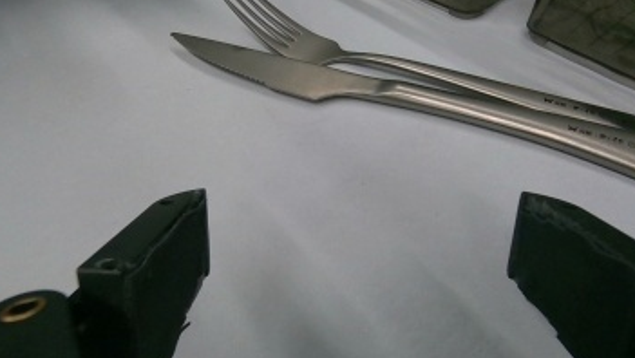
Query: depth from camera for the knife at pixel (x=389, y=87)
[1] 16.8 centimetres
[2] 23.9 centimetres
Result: [1] 16.8 centimetres
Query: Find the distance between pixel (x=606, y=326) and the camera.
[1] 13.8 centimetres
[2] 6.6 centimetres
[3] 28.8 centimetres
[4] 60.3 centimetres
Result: [2] 6.6 centimetres
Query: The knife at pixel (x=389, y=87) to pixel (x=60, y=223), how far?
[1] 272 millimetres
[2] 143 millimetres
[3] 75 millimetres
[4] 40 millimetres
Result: [2] 143 millimetres
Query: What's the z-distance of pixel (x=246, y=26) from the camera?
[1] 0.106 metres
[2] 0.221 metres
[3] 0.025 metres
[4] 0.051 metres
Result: [2] 0.221 metres
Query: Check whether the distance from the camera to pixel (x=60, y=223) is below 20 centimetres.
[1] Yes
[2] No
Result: [1] Yes
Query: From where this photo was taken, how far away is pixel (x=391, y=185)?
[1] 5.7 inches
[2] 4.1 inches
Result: [1] 5.7 inches
